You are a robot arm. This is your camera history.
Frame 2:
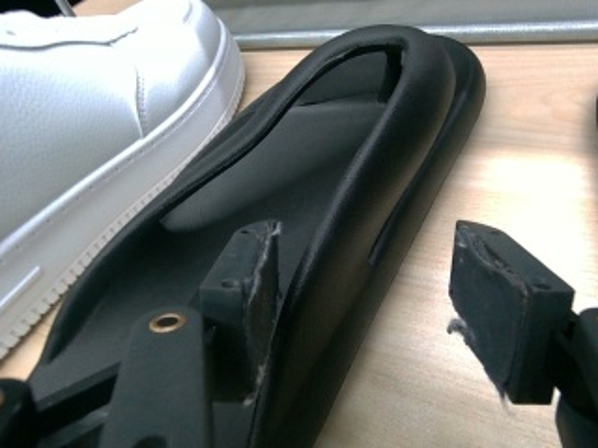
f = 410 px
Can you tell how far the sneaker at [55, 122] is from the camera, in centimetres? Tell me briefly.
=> Roughly 17.2 centimeters from the viewpoint.
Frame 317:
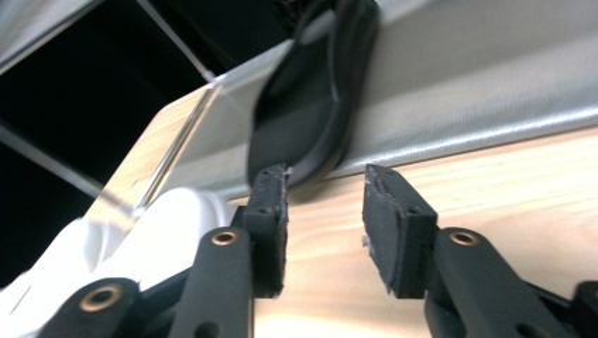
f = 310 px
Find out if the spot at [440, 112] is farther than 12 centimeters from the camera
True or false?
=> True.
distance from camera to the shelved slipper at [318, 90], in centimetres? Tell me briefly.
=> Estimated at 24.3 centimeters.
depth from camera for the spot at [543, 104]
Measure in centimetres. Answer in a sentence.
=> The camera is 16.1 centimeters from the spot at [543, 104].
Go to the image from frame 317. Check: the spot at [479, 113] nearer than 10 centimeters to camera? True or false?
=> False.
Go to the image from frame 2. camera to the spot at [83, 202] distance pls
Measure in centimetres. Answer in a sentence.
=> The spot at [83, 202] sits about 18.6 centimeters away.
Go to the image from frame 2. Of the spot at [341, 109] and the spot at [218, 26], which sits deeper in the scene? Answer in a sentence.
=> The spot at [218, 26] is the farther one.
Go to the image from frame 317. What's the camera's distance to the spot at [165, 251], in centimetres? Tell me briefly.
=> Somewhere near 18.5 centimeters.
